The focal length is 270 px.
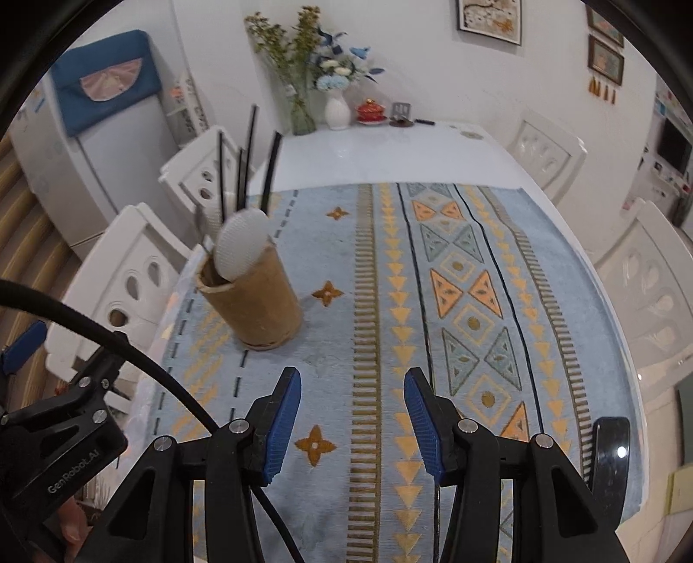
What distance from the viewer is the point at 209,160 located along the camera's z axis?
61.4 cm

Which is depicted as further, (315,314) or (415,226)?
(415,226)

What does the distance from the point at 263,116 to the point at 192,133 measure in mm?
422

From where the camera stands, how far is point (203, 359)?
1.081 feet

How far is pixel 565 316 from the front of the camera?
0.967 feet

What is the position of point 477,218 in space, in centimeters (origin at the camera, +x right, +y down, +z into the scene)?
(24.4, -16.6, 44.2)

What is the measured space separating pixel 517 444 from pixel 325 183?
2.025ft

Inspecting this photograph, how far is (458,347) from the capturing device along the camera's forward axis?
299mm

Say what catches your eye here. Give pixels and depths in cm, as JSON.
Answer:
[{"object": "cloth", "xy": [382, 268], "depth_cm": 38.3}]

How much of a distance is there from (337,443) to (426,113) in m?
1.128

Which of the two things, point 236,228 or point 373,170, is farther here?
point 373,170

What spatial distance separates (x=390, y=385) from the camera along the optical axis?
0.283 metres

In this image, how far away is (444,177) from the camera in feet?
1.799

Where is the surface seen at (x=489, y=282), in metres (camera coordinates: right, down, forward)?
(0.205, -0.035, 0.348)

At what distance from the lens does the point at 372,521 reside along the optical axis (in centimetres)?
19.8

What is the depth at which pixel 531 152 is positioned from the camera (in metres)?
0.627

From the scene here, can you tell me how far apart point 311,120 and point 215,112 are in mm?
367

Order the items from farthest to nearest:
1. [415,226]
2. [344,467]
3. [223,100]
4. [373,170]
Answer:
[223,100] → [373,170] → [415,226] → [344,467]
